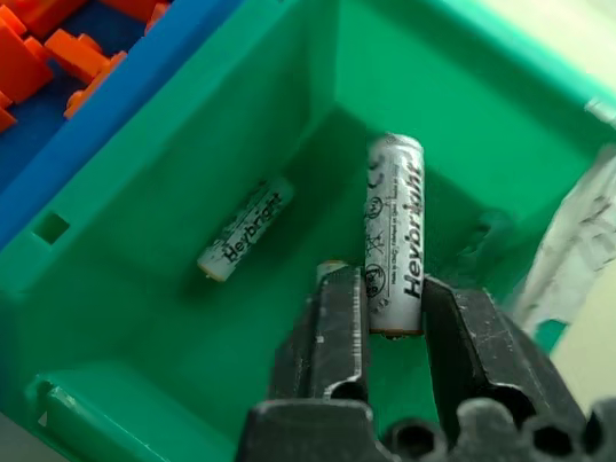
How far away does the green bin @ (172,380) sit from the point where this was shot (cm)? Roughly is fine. Approx. 17 cm.
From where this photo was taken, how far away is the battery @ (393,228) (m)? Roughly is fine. Approx. 0.11 m.
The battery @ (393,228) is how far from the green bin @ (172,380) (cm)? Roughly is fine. Approx. 11 cm.
